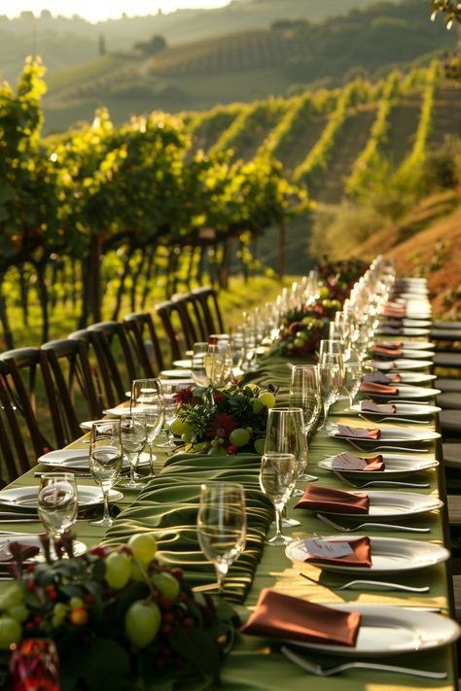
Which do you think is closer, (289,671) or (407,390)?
(289,671)

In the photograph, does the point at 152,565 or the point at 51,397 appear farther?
the point at 51,397

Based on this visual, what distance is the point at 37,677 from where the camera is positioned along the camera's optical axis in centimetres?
119

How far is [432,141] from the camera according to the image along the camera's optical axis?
4250cm

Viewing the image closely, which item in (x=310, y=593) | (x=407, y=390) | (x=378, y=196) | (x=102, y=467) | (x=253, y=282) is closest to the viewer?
(x=310, y=593)

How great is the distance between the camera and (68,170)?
432 inches

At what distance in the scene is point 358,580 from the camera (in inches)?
80.4

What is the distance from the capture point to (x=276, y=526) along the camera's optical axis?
7.86 ft

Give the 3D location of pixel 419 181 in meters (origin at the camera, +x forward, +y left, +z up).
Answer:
(24.89, -4.28, 3.72)

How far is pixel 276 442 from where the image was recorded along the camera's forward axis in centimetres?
227

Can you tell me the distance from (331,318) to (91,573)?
4.25 metres

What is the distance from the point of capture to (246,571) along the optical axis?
6.84ft

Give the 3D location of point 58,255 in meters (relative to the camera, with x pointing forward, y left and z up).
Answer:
(11.08, 1.73, 0.91)

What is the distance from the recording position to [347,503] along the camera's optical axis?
2.51 metres

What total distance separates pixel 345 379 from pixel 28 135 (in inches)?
256

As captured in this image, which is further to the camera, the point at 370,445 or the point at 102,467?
the point at 370,445

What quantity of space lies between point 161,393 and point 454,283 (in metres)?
11.2

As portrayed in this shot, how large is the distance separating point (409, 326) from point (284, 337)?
1.76 m

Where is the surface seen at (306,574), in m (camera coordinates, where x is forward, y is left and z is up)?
(2.11, -0.15, -0.44)

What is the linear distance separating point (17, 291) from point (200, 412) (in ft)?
46.5

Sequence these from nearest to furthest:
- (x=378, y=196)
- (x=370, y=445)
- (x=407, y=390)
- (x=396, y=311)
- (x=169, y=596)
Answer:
(x=169, y=596), (x=370, y=445), (x=407, y=390), (x=396, y=311), (x=378, y=196)

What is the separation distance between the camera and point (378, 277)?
877cm

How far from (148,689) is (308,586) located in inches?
20.2
